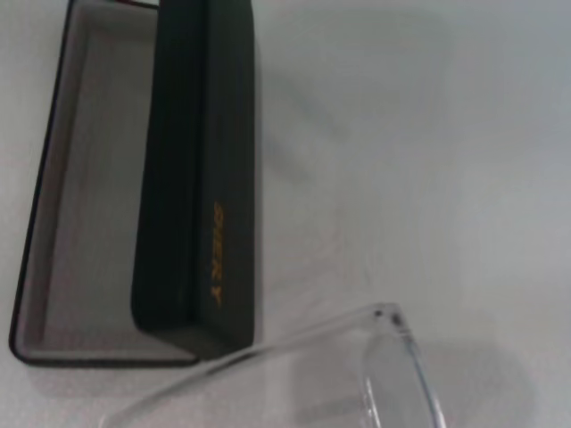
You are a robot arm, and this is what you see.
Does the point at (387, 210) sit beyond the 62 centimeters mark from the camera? No
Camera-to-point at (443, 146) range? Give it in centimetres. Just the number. 30
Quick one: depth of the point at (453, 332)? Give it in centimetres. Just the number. 27
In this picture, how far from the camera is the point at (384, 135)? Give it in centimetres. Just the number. 30
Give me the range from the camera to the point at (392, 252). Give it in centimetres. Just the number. 28
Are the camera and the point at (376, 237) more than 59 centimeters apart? No
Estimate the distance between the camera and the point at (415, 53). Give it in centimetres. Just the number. 32
